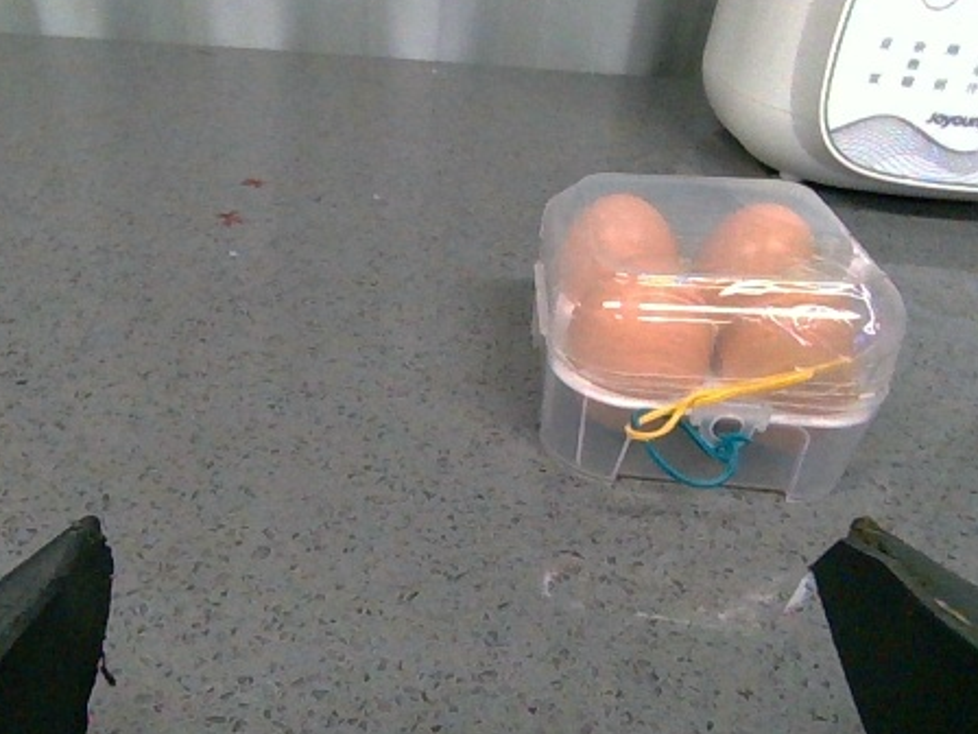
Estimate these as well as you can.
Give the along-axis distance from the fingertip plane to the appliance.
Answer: 36.0 centimetres.
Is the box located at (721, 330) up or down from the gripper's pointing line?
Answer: Down.
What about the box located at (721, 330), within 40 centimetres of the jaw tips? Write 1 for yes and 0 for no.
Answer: 1
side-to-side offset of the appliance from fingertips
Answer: 23.7 centimetres to the right.
